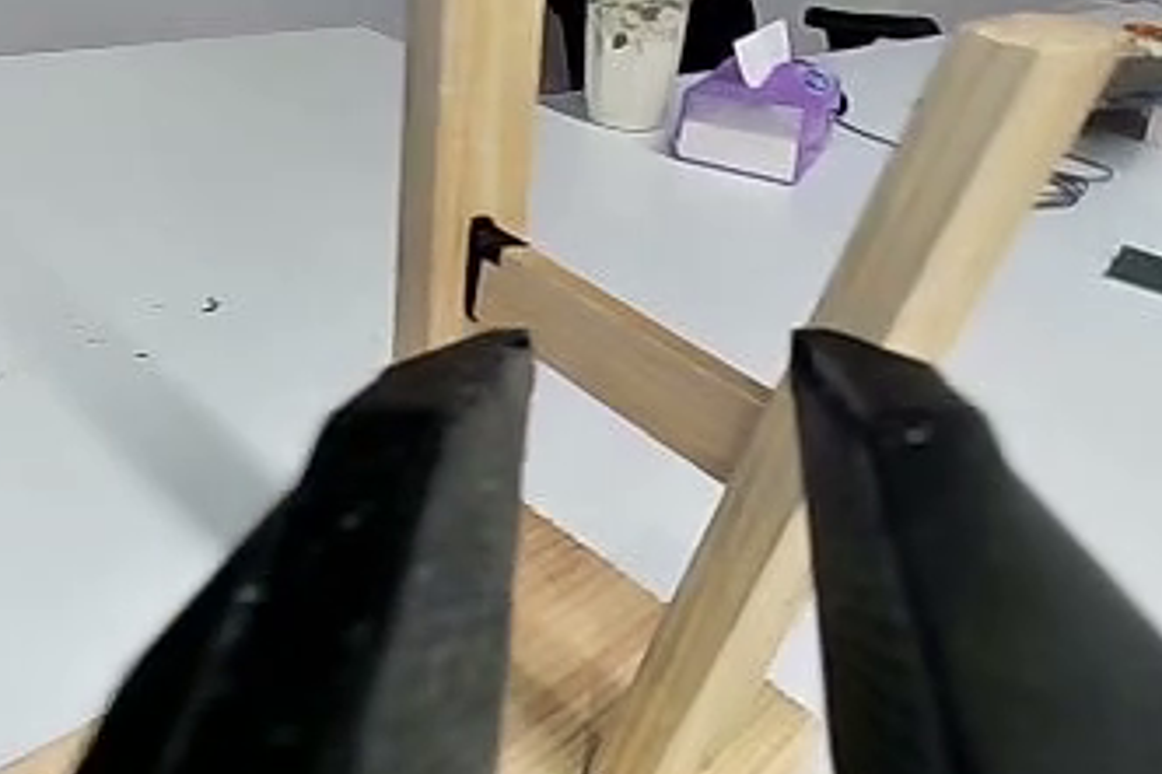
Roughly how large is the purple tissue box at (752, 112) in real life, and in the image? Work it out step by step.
Real size ≈ 10.4 cm
Edge pixels: (687, 97), (830, 132)
Size in the image = √((830 − 687)² + (132 − 97)²) = 147 px
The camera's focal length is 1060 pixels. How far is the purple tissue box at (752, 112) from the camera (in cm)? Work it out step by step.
Depth = focal length × real size ÷ size in the image = 1060 × 10.4 ÷ 147 = 75.0 cm
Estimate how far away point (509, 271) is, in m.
0.29
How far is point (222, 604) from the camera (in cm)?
6.5
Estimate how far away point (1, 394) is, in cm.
43.1
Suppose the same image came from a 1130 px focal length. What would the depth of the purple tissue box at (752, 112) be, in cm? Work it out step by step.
Depth = focal length × real size ÷ size in the image = 1130 × 10.4 ÷ 147 = 79.9 cm
